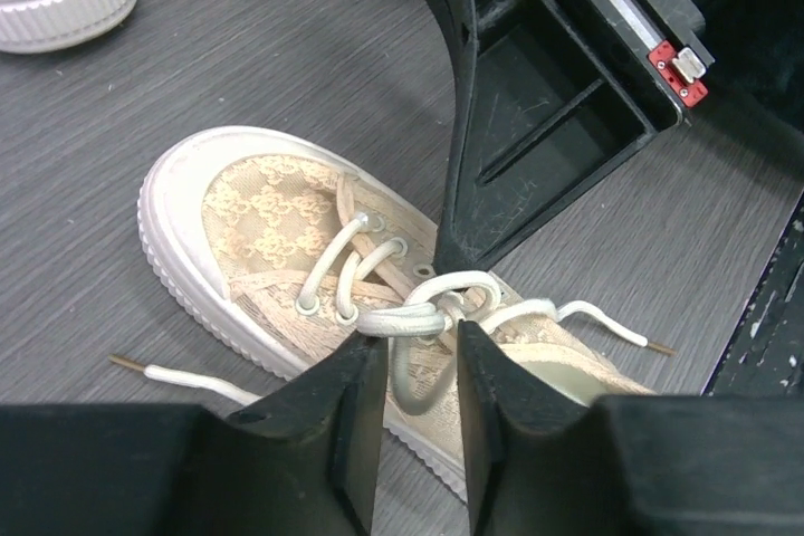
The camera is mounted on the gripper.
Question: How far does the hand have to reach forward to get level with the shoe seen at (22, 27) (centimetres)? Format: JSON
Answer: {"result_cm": 14.6}

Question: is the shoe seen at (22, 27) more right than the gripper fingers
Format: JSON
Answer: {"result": false}

